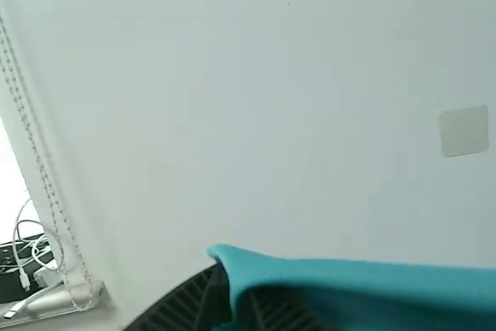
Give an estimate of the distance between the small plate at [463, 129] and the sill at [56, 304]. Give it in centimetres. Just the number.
65.4
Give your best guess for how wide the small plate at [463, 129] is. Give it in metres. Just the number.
0.062
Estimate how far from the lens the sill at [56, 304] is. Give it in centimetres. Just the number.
60.9
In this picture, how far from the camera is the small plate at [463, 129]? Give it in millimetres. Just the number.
527
